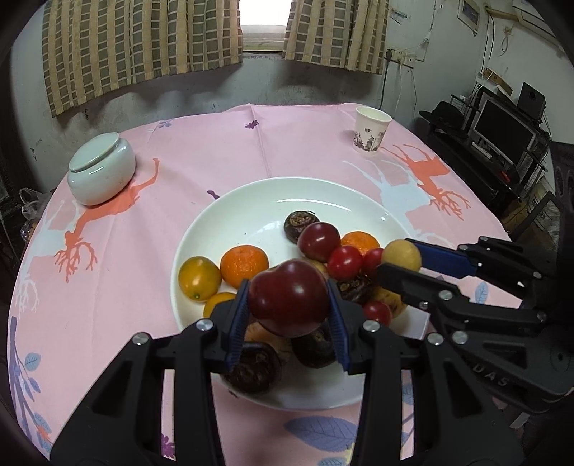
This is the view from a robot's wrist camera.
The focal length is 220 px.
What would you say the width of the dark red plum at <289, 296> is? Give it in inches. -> 1.5 in.
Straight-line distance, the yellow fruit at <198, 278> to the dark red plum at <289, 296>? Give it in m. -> 0.100 m.
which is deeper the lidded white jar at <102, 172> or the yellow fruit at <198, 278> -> The lidded white jar.
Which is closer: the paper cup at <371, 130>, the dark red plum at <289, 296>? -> The dark red plum.
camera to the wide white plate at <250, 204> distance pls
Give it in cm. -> 25.9 cm.
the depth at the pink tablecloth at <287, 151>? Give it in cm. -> 37.4 cm.
